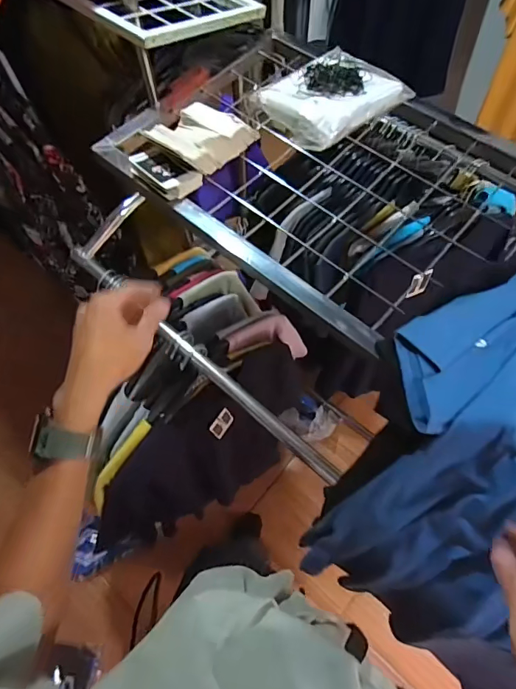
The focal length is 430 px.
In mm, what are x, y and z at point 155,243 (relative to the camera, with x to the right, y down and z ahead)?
(-286, -284, 1216)

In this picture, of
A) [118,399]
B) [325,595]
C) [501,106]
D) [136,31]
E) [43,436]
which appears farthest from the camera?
[501,106]

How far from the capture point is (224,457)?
3.403 ft

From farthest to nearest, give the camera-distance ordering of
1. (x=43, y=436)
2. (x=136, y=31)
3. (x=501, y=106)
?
(x=501, y=106), (x=136, y=31), (x=43, y=436)

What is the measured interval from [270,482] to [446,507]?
1019 mm

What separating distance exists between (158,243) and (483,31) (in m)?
1.43

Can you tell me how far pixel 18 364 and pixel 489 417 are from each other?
6.102 feet

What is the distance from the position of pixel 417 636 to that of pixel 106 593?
1.00m

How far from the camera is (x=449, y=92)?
1690 millimetres

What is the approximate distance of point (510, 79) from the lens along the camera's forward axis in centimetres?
140.6

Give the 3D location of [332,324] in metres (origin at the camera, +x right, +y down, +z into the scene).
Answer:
(0.083, -0.022, 0.481)

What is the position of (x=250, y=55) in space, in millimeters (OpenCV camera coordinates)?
(-11, -472, 711)

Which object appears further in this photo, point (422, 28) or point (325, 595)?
point (422, 28)

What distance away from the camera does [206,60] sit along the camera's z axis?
0.83 m

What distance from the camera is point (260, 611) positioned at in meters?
0.44

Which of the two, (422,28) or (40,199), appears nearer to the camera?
(40,199)

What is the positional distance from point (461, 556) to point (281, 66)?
2.393 feet

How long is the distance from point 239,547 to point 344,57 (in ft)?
2.61

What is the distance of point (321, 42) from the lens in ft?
5.69

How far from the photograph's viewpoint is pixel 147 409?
72.2 cm

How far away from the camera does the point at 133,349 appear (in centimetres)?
45.4

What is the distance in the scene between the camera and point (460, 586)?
470 millimetres
